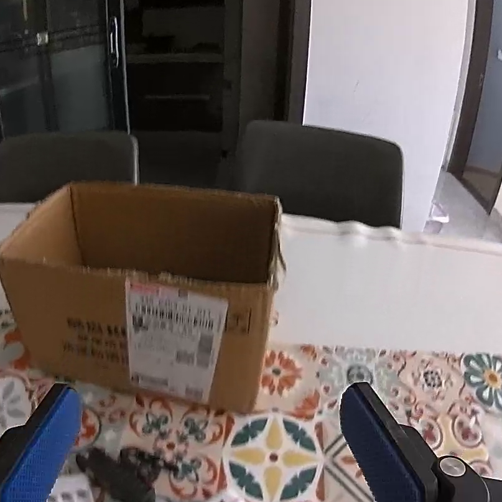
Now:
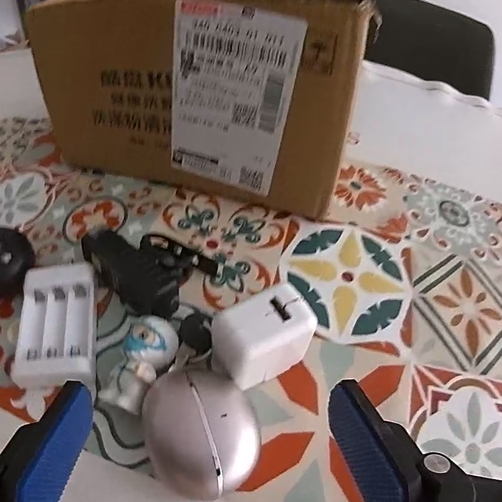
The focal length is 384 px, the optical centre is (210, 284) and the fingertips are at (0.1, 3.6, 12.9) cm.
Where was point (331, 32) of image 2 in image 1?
[246, 307]
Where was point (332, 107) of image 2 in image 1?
[251, 352]
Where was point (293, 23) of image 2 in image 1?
[217, 302]
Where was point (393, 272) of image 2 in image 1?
[308, 446]
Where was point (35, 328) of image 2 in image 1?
out of view
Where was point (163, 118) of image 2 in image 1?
[121, 354]
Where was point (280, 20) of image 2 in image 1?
[207, 300]
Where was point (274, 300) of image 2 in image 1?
out of view
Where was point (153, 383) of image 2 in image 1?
out of view
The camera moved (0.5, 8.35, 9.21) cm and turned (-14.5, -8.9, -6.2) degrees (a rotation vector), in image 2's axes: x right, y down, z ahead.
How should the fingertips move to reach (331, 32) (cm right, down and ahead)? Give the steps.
Same point in image 1: (246, 307)
Lens distortion: too large to triangulate
Depth by eye ≈ 15.6 cm
Right of the camera ≈ 6.1 cm
Down from the camera ≈ -12.7 cm
From the fingertips = (right, down, depth) - fingertips = (6.1, -12.7, 15.6) - (0.1, 3.6, 12.9) = (6.0, -16.3, 2.7) cm
Between the fingers? no
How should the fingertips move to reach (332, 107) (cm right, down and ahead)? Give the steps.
Same point in image 1: (251, 352)
Lens distortion: too large to triangulate
Depth by eye ≈ 19.1 cm
Right of the camera ≈ 6.8 cm
Down from the camera ≈ -9.9 cm
From the fingertips = (right, down, depth) - fingertips = (6.8, -9.9, 19.1) - (0.1, 3.6, 12.9) = (6.7, -13.5, 6.2) cm
Between the fingers? no
